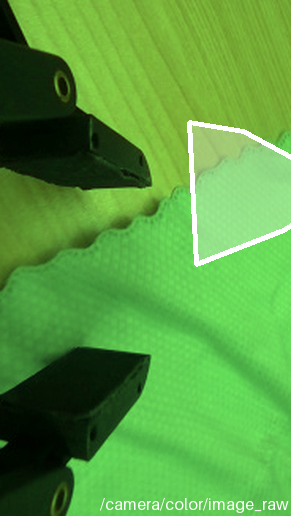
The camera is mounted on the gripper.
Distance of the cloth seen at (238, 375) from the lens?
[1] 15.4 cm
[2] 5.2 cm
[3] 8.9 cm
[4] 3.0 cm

[1] 15.4 cm

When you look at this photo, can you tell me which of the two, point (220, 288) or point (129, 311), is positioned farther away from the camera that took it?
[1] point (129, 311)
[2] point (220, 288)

[2] point (220, 288)

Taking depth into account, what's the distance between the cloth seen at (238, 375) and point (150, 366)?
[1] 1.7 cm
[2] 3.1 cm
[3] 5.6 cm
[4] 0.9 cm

[3] 5.6 cm

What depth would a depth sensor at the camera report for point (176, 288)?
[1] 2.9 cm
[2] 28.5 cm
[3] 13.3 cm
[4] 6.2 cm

[3] 13.3 cm

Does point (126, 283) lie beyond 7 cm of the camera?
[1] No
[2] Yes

[2] Yes

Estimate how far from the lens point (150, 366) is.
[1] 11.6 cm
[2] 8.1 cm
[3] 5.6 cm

[1] 11.6 cm

